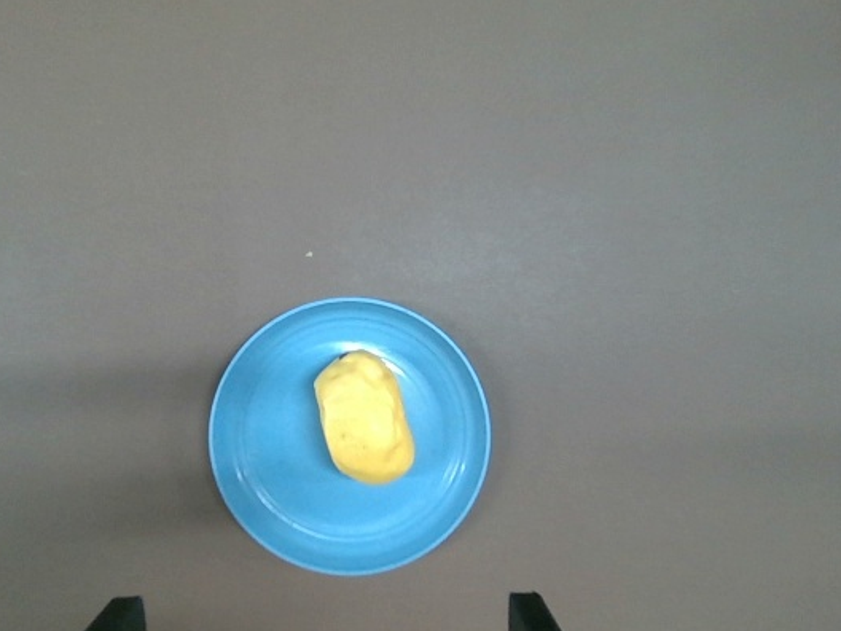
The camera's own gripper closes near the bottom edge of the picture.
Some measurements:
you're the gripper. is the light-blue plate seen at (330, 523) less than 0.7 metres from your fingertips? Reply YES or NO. YES.
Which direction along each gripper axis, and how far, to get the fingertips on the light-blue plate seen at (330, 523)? Left 0.015 metres, down 0.078 metres, forward 0.283 metres.
